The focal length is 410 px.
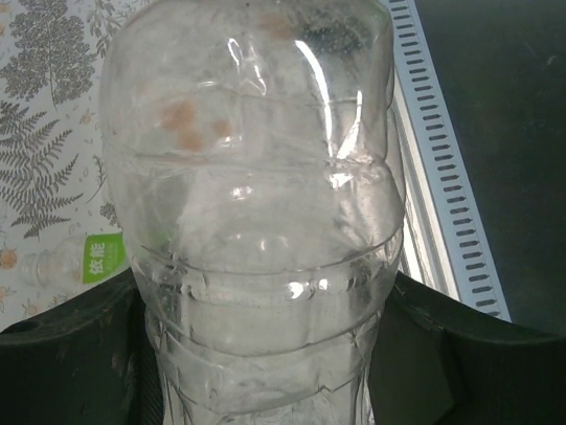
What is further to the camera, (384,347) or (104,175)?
(104,175)

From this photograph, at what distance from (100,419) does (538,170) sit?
1.495ft

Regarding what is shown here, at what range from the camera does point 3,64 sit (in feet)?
1.422

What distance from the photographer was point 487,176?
41.7cm

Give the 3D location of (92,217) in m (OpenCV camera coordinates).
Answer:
(-0.191, 0.005, 0.401)

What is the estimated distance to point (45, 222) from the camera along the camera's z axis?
39.9cm

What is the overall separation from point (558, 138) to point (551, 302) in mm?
162

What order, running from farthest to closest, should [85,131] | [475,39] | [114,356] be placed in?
1. [475,39]
2. [85,131]
3. [114,356]

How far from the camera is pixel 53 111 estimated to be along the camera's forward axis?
16.66 inches

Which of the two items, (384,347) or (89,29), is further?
(89,29)

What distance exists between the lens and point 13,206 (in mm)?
402

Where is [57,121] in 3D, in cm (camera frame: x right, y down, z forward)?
(-24.1, -9.7, 42.1)

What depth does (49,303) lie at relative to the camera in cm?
38.3

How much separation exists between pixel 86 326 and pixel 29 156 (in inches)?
16.44

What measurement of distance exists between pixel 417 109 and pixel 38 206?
40.3 centimetres

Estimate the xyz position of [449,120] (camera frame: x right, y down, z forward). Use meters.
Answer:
(0.172, -0.095, 0.428)

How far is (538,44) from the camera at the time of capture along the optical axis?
43.0cm

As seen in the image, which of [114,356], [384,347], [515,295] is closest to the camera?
[114,356]

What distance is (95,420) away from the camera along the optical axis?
7.5 centimetres

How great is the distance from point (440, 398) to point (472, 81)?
17.20 inches

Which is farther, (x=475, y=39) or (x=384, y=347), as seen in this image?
(x=475, y=39)

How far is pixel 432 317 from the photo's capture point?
0.276 feet

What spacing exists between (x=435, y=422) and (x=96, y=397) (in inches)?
2.50
